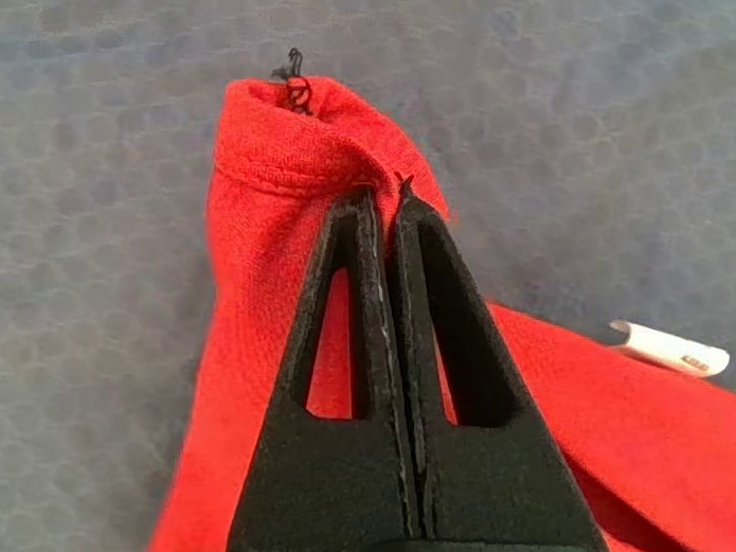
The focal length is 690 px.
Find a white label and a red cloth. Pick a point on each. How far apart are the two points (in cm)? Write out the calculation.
White label: at (668, 349), depth ≈ 17.1 cm
Red cloth: at (299, 149), depth ≈ 13.0 cm
Difference across the image ≈ 10.1 cm
Depth difference = 17.1 - 13.0 = 4.1 cm
Distance = sqrt(difference across the image^2 + depth difference^2) = sqrt(10.1^2 + 4.1^2) = 10.9 cm
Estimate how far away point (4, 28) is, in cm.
16.2
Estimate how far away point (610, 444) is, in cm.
16.1
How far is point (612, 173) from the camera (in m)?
0.18
